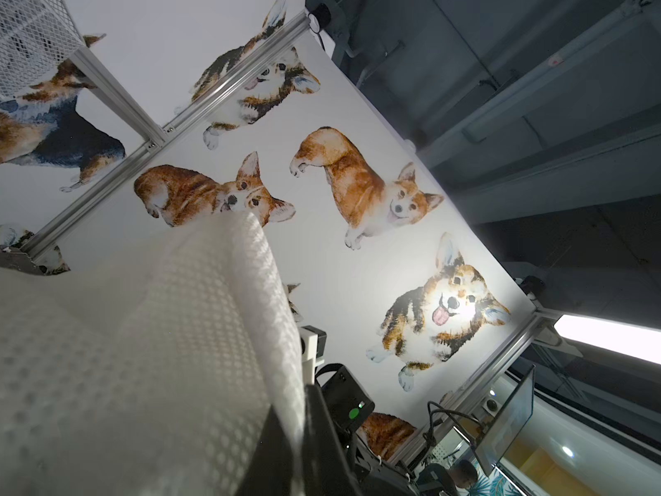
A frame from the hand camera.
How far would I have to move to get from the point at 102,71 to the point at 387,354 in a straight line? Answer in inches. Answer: Roughly 33.7 inches.
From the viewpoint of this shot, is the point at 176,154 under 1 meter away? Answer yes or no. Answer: Yes.
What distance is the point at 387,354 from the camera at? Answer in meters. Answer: Roughly 0.797 meters.
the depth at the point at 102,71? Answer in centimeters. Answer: Roughly 41.4 centimeters.
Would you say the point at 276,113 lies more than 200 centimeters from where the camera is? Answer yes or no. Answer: No.
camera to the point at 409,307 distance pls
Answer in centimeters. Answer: Roughly 81.3 centimeters.
